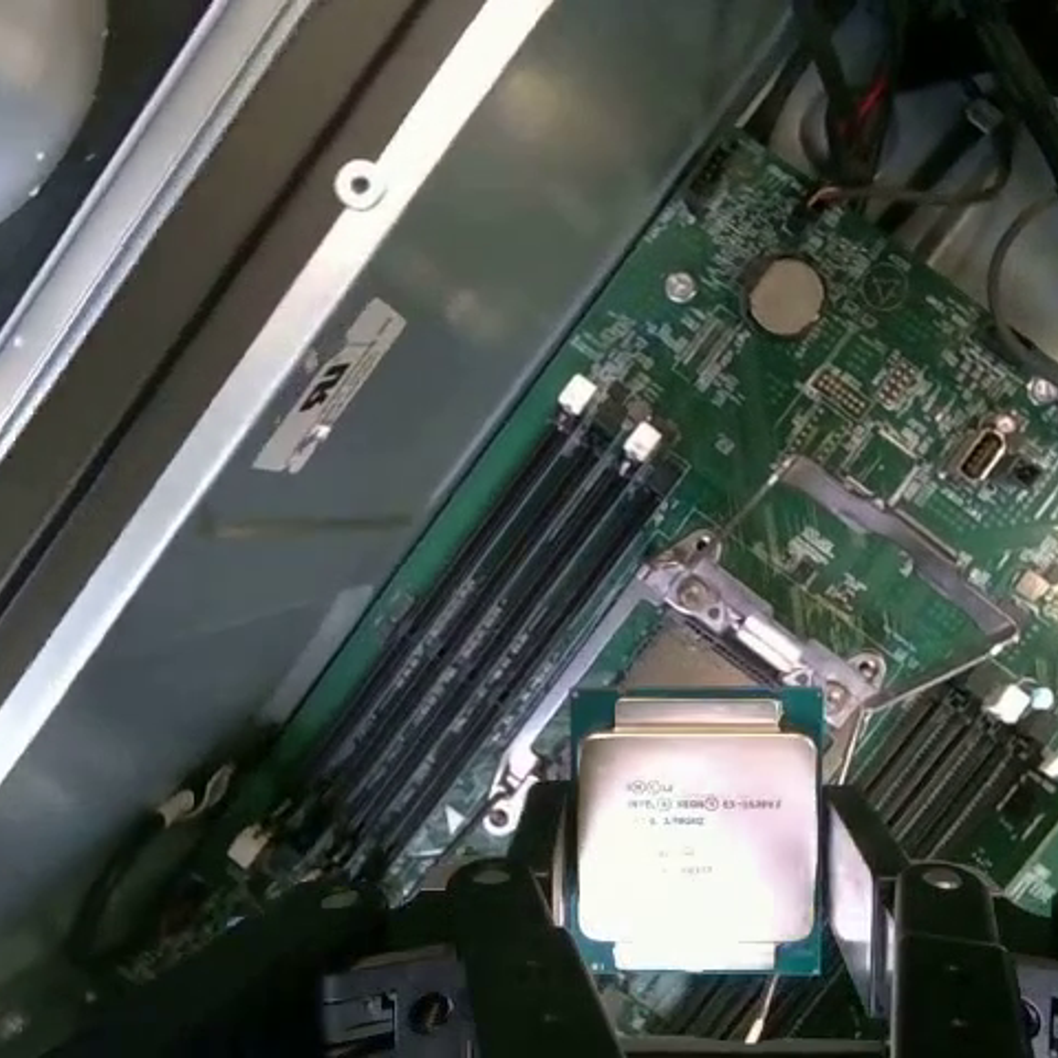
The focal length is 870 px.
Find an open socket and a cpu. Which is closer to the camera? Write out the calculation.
Open socket: pixel (757, 627), depth ≈ 22.4 cm
Cpu: pixel (693, 821), depth ≈ 13.4 cm
Compare the depths: 13.4 < 22.4
Closer to the camera: cpu
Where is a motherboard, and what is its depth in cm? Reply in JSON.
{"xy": [920, 474], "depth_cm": 23.4}
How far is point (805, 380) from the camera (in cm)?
23.4
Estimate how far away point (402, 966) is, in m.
0.09
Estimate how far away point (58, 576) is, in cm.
8.8
